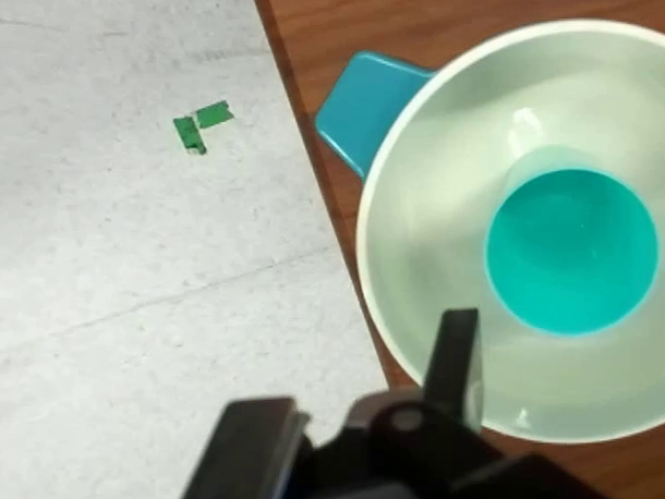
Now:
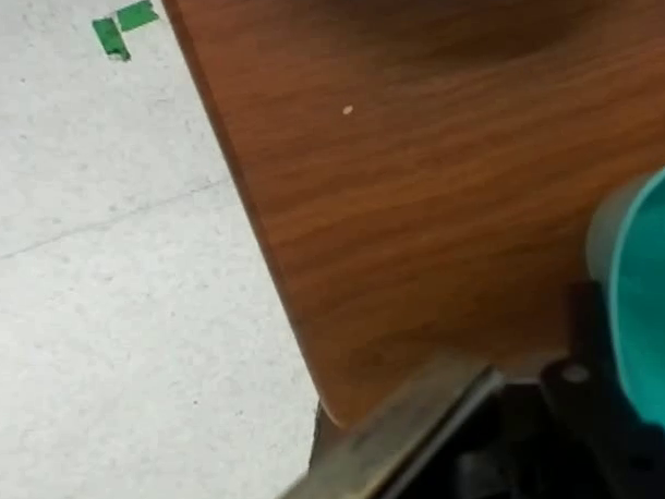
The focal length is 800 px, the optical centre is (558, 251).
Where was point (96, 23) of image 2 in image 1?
[177, 121]
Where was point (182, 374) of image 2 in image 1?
hidden
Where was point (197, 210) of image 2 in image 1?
[261, 287]
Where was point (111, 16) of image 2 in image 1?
[191, 115]
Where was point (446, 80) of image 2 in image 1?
hidden
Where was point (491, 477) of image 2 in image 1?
on the gripper
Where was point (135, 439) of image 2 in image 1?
hidden
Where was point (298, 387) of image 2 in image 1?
hidden
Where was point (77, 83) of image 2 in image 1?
[158, 173]
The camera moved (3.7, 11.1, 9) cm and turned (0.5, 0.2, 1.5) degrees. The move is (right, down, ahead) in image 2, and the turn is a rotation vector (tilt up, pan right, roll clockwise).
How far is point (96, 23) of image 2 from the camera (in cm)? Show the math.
Match in image 1: (177, 121)
Lens distortion: small
Corrected for the turn = (177, 121) rotated by (-0.5, -0.2, -1.5) degrees = (171, 138)
Disparity in y = 138 - 23 = 115 px
Pixels from centre = 138 - 251 = -113 px
Depth = (focal length * move down - pixels from centre * move ahead) / disparity = (800 * 11.1 - (-113) * 9) / 115 = (8880 - (-1017)) / 115 = 9897 / 115 = 86.1 cm
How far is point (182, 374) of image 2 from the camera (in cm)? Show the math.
Match in image 1: hidden, so can't triangulate
Depth by eye: about 97.8 cm
